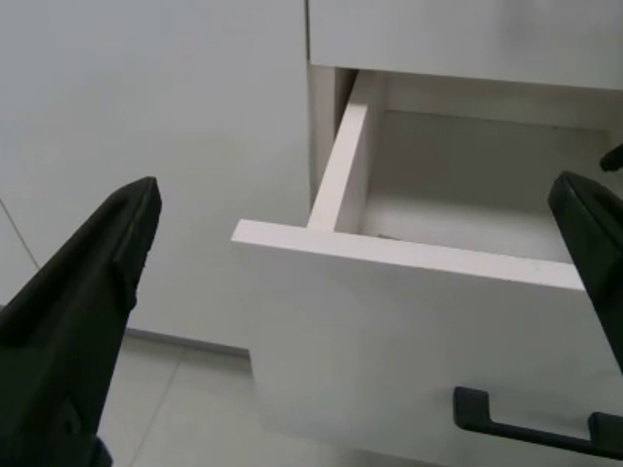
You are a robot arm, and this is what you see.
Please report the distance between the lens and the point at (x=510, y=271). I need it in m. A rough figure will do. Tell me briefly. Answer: The distance between the lens and the point at (x=510, y=271) is 0.26 m.
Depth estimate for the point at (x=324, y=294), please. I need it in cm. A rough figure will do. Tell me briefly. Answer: From where the picture was taken, the point at (x=324, y=294) is about 29 cm away.
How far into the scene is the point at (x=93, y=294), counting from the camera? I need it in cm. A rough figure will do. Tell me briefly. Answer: The camera sees the point at (x=93, y=294) at a depth of 9 cm.
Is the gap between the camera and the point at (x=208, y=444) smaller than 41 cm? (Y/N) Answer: N
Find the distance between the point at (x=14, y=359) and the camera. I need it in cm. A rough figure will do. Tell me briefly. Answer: In camera coordinates, the point at (x=14, y=359) has a depth of 8 cm.
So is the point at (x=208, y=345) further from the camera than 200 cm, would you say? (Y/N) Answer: N
